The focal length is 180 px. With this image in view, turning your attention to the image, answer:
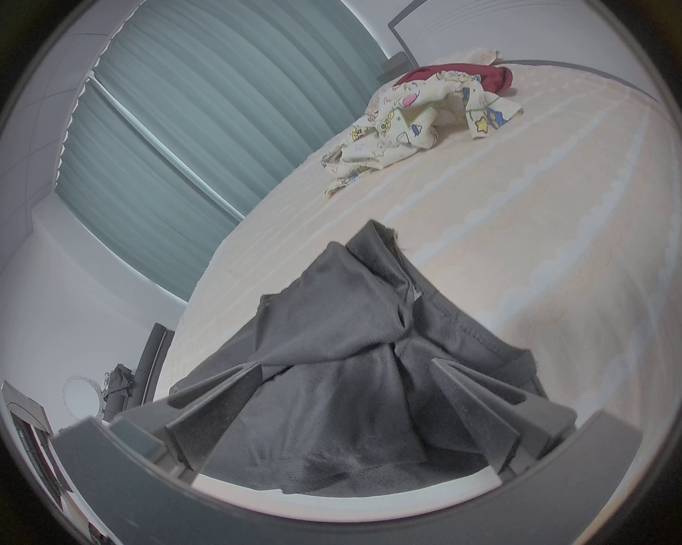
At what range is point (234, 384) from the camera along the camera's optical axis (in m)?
0.066

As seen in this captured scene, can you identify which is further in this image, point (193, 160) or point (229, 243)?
point (193, 160)

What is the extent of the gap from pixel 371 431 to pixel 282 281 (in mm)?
237

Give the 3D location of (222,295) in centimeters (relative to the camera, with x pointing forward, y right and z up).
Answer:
(46.4, -33.2, -6.5)

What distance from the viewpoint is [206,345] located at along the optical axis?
1.159ft

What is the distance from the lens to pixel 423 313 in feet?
0.401

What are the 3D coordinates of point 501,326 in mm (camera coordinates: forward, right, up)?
(86, 96, -32)

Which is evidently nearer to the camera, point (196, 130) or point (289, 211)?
point (289, 211)

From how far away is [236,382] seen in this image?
67mm

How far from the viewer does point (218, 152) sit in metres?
1.124

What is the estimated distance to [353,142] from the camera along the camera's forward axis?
32.4 centimetres

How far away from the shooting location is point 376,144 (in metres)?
0.289

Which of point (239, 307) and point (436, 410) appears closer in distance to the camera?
point (436, 410)

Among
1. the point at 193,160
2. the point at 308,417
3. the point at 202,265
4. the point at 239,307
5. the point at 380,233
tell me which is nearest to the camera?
the point at 308,417

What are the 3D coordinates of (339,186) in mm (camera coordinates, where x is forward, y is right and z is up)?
(344, -1, 170)

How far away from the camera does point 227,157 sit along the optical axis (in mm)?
1173

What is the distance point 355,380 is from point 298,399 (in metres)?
0.052

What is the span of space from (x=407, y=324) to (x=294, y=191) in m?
0.664

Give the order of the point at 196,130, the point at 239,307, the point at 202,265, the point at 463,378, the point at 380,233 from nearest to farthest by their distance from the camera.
the point at 463,378, the point at 380,233, the point at 239,307, the point at 196,130, the point at 202,265

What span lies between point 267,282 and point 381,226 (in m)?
0.229

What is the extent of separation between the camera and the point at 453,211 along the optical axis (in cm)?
15.4

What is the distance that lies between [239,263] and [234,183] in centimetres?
120.4

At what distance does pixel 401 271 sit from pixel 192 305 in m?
1.034
